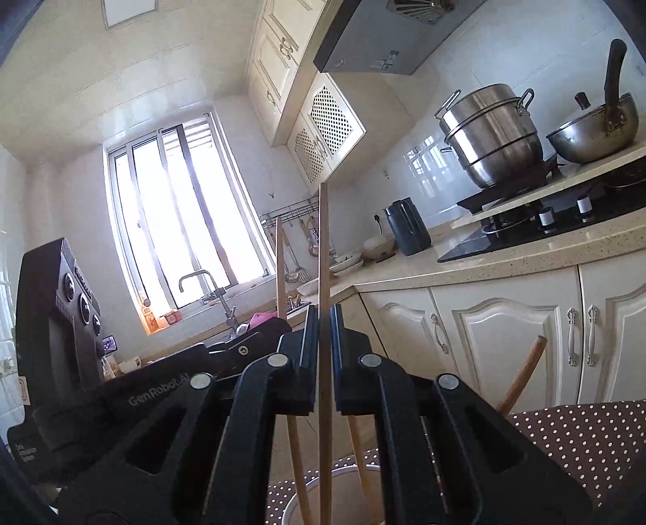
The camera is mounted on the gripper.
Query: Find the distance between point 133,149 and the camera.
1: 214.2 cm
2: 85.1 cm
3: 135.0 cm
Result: 3: 135.0 cm
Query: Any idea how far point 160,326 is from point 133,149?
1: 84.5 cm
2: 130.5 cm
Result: 2: 130.5 cm
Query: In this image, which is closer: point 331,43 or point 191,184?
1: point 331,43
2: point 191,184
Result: 1: point 331,43
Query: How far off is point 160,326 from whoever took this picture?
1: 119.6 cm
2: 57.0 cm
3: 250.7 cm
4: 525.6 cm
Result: 1: 119.6 cm
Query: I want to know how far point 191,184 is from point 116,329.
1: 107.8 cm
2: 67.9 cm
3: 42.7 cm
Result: 1: 107.8 cm
